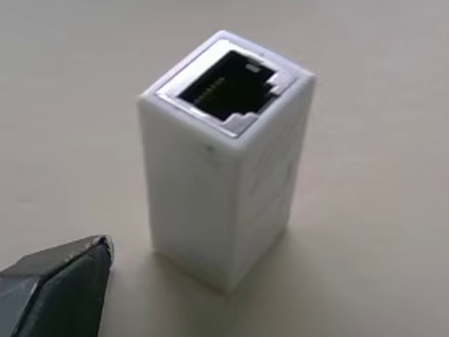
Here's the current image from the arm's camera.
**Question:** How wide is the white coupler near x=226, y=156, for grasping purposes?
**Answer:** 2.6 centimetres

